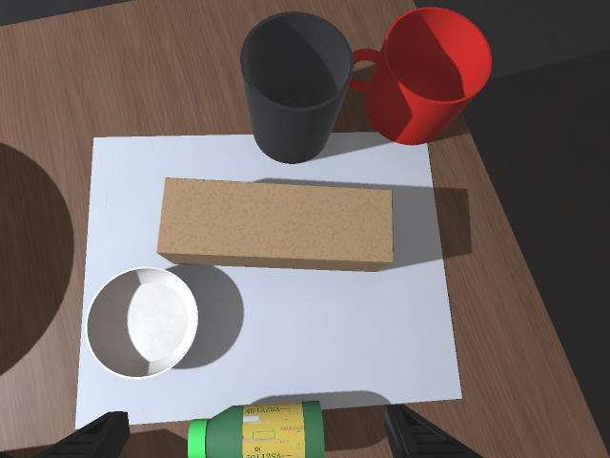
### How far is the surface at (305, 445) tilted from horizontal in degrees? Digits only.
10

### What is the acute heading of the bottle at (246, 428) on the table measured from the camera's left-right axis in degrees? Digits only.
3

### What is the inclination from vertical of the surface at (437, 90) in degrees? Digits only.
90

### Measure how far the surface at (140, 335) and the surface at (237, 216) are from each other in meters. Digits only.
0.14

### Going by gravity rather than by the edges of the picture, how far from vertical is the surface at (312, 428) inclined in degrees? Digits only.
72

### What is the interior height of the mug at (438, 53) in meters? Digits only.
0.08

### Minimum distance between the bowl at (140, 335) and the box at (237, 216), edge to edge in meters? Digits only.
0.01

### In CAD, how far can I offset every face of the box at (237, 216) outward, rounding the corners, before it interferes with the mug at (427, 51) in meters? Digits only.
0.08

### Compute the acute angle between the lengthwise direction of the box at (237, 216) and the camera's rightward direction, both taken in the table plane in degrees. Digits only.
2

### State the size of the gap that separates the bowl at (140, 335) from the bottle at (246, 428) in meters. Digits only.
0.04

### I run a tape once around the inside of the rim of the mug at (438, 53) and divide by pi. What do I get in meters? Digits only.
0.09

